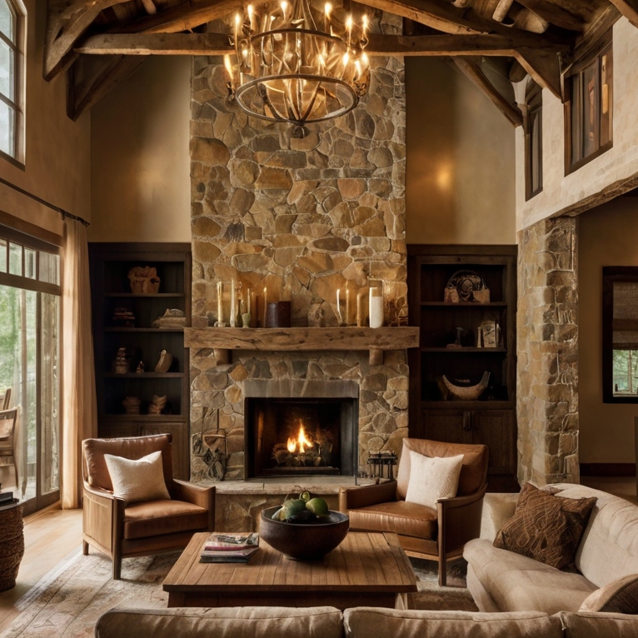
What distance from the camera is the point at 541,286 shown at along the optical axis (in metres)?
7.08

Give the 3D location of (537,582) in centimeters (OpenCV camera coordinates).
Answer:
(100, 121, 348)

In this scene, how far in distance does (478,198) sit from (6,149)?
4699mm

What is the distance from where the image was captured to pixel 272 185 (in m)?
7.51

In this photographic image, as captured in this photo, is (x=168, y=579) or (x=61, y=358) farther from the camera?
(x=61, y=358)

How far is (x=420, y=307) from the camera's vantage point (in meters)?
8.09

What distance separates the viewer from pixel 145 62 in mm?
7921

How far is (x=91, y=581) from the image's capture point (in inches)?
188

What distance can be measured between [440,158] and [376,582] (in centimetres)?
546

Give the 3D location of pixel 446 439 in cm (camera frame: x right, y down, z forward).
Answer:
(135, 127, 798)

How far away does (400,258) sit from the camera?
7.56 metres

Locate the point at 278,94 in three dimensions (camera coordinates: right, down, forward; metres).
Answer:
(-0.34, -1.92, 6.36)

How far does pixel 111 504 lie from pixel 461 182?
5.02 meters

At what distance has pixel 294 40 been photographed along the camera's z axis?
12.4ft

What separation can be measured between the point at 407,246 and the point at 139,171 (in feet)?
9.68

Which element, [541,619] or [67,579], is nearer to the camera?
[541,619]

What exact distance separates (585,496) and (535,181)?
4171 millimetres

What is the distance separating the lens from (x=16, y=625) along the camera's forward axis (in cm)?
397

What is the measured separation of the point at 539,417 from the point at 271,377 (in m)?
2.58

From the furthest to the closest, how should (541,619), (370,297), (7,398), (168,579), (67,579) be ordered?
1. (370,297)
2. (7,398)
3. (67,579)
4. (168,579)
5. (541,619)

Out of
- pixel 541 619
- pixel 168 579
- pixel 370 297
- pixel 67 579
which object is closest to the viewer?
pixel 541 619

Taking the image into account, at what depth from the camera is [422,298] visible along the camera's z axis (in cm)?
821

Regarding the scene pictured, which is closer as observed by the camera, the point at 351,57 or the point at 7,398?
the point at 351,57
